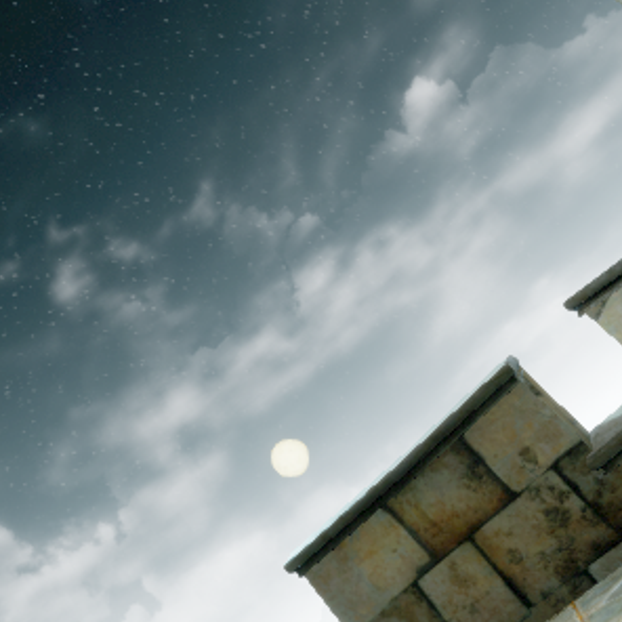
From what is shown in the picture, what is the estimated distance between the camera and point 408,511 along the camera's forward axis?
494cm

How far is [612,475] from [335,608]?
2148 millimetres

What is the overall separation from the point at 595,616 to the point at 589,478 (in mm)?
1036

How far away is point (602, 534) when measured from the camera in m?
4.44

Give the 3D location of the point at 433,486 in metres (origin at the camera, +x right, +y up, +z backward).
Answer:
(0.89, -1.32, -4.92)

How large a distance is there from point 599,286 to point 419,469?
186cm

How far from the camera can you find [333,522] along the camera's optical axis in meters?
5.00

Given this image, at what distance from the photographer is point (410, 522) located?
491cm

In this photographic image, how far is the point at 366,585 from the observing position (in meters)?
4.86

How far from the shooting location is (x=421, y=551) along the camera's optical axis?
4.84 metres

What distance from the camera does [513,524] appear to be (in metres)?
4.66

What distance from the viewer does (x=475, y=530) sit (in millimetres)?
4759

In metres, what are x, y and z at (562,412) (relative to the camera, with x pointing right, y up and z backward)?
(1.76, -0.76, -4.91)

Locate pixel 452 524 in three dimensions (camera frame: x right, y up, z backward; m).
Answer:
(1.01, -1.58, -4.83)

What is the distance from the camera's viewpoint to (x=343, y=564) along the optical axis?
4947 mm
